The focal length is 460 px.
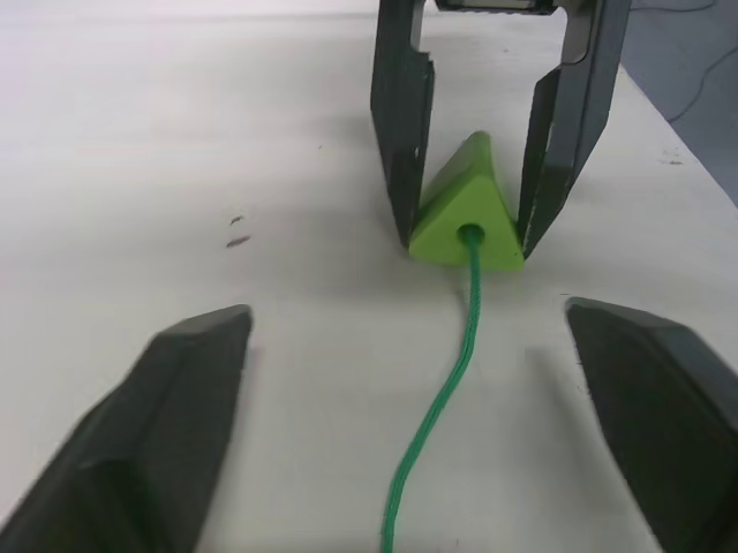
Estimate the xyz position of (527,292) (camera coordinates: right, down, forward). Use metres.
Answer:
(0.045, 0.005, 0.127)

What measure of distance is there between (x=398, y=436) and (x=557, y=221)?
8.7cm

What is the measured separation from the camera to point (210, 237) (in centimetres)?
14.1

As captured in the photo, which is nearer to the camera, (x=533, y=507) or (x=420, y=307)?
(x=533, y=507)

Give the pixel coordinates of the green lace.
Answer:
(438, 404)

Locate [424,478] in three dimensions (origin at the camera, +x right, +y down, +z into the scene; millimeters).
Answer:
(12, 43, 95)

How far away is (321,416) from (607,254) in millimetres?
97

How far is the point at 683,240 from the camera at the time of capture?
0.142 m

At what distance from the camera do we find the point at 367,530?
0.089 m

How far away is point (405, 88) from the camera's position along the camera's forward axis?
0.116 metres

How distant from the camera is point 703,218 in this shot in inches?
5.84

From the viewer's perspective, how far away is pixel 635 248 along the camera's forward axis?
0.455 feet

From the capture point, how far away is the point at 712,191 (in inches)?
6.17

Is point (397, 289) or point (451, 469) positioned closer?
point (451, 469)

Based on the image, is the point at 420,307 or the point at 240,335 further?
the point at 420,307

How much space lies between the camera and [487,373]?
11.0 cm

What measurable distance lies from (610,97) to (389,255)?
7.0cm

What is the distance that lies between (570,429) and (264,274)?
0.088 meters
